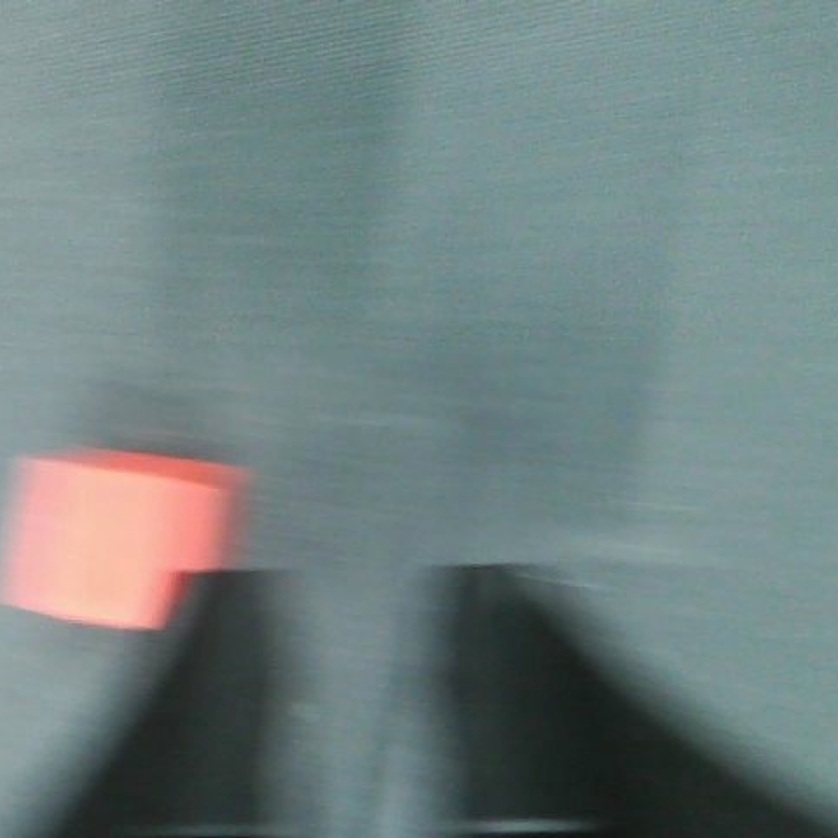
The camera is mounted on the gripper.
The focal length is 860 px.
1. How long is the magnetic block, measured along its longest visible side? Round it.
6 cm
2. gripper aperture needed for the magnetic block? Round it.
4 cm
